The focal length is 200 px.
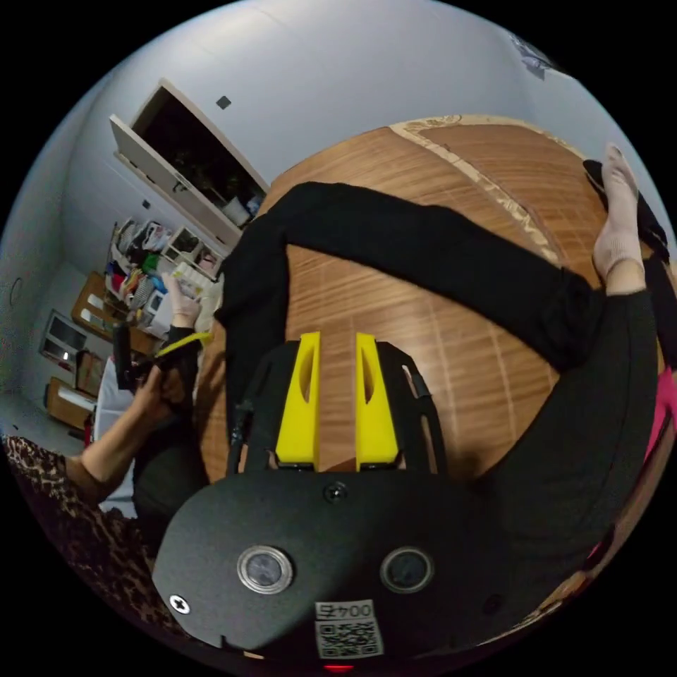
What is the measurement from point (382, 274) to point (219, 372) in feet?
1.523

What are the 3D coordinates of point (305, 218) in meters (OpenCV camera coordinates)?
(-0.107, -0.384, 0.529)

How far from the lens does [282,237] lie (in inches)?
21.02

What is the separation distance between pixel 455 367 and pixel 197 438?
634 millimetres

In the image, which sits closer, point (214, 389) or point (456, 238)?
point (456, 238)

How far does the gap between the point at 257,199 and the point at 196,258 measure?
4.823ft

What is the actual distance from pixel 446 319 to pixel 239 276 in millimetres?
595

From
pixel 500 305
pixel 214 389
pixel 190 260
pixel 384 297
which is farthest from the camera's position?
pixel 190 260

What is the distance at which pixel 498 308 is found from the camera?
0.215 meters

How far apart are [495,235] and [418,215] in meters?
0.160

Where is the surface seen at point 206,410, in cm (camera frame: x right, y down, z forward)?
(-36.0, 18.1, 44.4)

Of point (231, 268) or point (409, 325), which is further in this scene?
point (231, 268)

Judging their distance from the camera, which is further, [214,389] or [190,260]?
[190,260]

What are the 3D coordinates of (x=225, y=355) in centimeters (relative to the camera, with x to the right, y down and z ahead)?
(-28.7, 2.9, 44.5)

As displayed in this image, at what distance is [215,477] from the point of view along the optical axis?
351mm

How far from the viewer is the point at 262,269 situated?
1.671ft

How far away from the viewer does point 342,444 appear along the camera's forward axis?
0.863 ft

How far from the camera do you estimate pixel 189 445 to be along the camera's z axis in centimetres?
39.4

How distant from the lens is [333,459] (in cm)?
26.0

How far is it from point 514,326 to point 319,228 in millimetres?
481

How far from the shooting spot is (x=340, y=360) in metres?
0.317

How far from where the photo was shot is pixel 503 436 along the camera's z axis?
17.2 cm

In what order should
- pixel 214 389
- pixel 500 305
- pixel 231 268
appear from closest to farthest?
pixel 500 305 < pixel 214 389 < pixel 231 268
